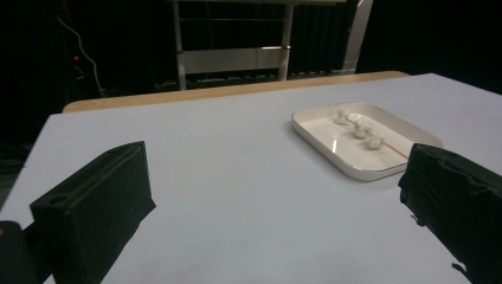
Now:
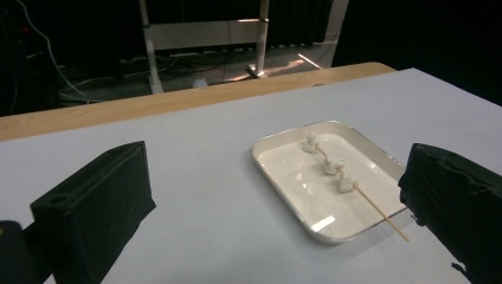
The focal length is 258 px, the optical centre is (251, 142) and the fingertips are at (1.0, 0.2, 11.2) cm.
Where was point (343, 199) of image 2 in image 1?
[373, 154]
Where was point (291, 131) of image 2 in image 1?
[324, 108]
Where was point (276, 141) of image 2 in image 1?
[312, 114]
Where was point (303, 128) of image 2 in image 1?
[334, 106]
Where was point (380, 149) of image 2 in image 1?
[403, 121]
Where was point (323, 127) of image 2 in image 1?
[351, 106]
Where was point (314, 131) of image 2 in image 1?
[343, 107]
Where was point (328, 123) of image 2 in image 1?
[355, 104]
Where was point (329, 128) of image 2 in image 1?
[356, 107]
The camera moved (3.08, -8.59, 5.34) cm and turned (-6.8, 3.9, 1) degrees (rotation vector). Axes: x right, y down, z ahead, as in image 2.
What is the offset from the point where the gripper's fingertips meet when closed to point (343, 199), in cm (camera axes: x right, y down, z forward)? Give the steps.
Match in image 1: (373, 154)
Lens distortion: small
Corrected for the turn = (373, 154) rotated by (6.8, -3.9, -1) degrees = (352, 121)
Shift in y = 121 - 199 = -78 px
Pixels from centre = 121 - 142 = -21 px
Depth = (focal length * move down - pixels from centre * move ahead) / shift = (258 * (-8.59) - (-21) * 5.34) / (-78) = (-2216.22 - (-112.14)) / (-78) = -2104.08 / (-78) = 27.0 cm
Right of the camera: about 9.8 cm
Down from the camera: about 6.1 cm
From the fingertips = (right, down, depth) - fingertips = (9.8, 6.1, 27.0) - (1.0, 0.2, 11.2) = (8.8, 5.9, 15.8) cm
Between the fingers? no
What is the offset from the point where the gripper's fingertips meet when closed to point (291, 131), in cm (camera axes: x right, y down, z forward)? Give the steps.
Match in image 1: (324, 108)
Lens distortion: small
Corrected for the turn = (324, 108) rotated by (6.8, -3.9, -1) degrees = (306, 76)
Shift in y = 76 - 131 = -55 px
Pixels from centre = 76 - 142 = -66 px
Depth = (focal length * move down - pixels from centre * move ahead) / shift = (258 * (-8.59) - (-66) * 5.34) / (-55) = (-2216.22 - (-352.44)) / (-55) = -1863.78 / (-55) = 33.9 cm
Right of the camera = (x - centre x) * depth / focal length = (291 - 251) * 33.9 / 258 = 5.3 cm
Down from the camera = (y - centre y) * depth / focal length = (131 - 142) * 33.9 / 258 = -1.4 cm
From the fingertips = (right, down, depth) - fingertips = (5.3, -1.4, 33.9) - (1.0, 0.2, 11.2) = (4.3, -1.6, 22.7) cm
Between the fingers? no
